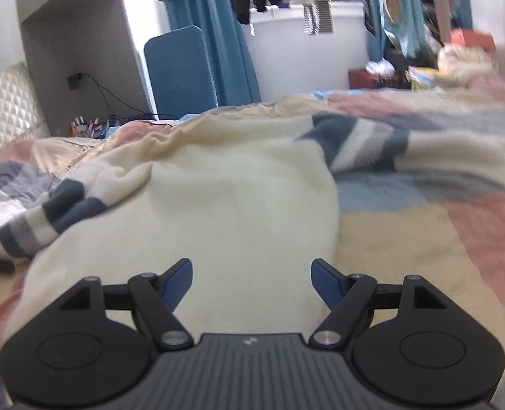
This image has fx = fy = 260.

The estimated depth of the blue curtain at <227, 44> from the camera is 1811 millimeters.
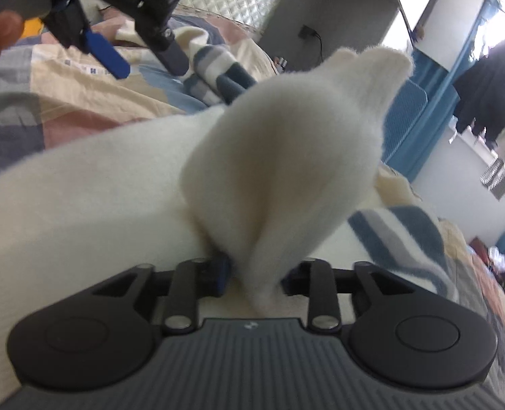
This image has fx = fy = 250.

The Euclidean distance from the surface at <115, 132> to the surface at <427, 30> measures 2324 millimeters.
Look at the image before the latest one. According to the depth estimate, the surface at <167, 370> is 44 millimeters from the camera.
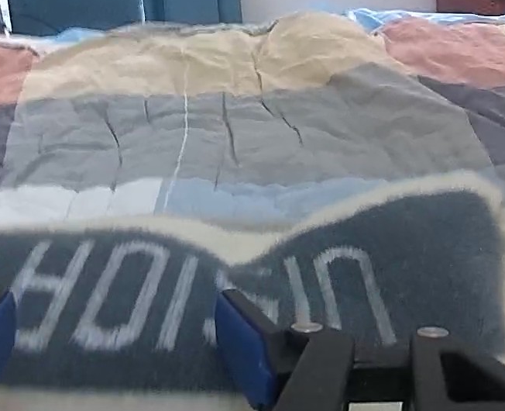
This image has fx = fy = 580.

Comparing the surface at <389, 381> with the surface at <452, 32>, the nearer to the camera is the surface at <389, 381>.
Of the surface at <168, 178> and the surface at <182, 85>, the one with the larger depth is the surface at <182, 85>.
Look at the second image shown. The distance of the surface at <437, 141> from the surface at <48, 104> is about 2306 millimeters.
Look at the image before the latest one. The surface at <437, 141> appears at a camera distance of 1622 millimeters.
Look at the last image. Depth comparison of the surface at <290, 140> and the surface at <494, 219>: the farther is the surface at <290, 140>.
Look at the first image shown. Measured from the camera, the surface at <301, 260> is 235 millimeters away.
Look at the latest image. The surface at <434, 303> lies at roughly 210 millimeters from the camera.
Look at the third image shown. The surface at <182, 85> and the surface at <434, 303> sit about 454 millimeters from each other.
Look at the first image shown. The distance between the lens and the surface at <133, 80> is 1252 millimeters.
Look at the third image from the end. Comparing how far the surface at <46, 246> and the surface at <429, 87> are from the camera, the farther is the surface at <429, 87>.
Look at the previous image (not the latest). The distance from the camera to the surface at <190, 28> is 462 millimeters.
